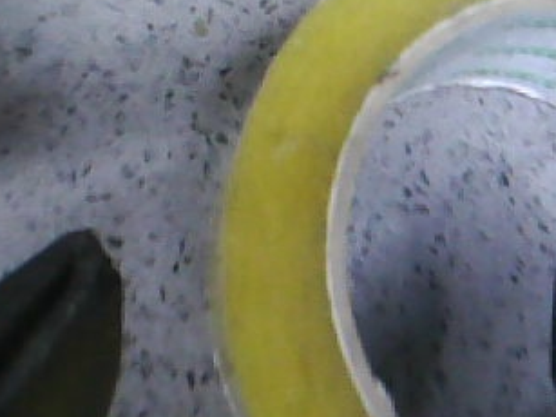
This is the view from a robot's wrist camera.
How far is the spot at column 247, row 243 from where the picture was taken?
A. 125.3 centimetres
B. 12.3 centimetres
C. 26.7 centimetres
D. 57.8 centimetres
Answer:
B
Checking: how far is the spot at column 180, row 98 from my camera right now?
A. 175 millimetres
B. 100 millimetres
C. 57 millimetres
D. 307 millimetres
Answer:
A
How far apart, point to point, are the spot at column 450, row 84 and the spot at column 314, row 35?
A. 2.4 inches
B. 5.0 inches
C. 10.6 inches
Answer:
A
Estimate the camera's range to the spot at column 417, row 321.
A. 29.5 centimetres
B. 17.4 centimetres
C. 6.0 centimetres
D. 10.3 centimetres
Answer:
B
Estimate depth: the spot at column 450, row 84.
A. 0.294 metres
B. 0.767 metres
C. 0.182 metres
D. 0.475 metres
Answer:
C
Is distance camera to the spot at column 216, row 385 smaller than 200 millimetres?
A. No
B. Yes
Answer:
B
